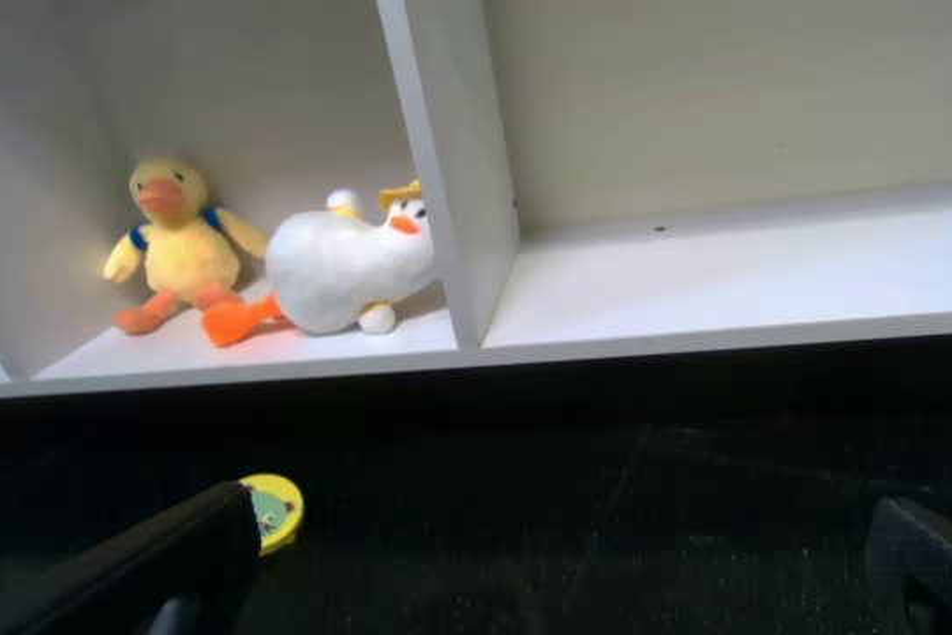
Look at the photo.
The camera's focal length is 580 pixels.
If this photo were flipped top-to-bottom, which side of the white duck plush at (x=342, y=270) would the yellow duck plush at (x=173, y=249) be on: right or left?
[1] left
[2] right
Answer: 1
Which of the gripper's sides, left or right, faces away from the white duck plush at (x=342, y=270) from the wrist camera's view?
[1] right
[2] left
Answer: 1
